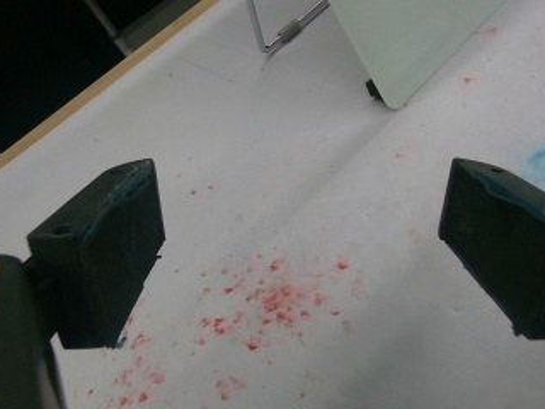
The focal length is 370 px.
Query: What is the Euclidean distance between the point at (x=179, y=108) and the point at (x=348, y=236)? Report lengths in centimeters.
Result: 19.7cm.
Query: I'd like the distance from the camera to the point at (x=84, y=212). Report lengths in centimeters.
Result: 7.6cm.
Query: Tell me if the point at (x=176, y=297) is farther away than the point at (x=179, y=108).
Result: No.
